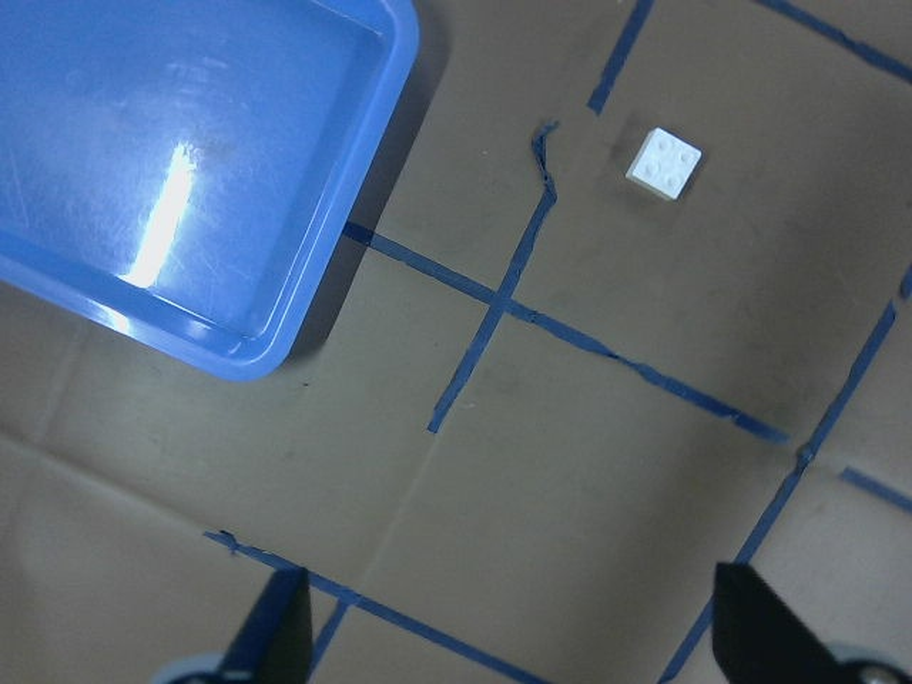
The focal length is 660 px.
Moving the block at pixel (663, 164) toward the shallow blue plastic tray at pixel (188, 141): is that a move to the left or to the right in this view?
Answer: Left.
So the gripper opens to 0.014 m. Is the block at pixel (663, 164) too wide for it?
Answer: Yes.
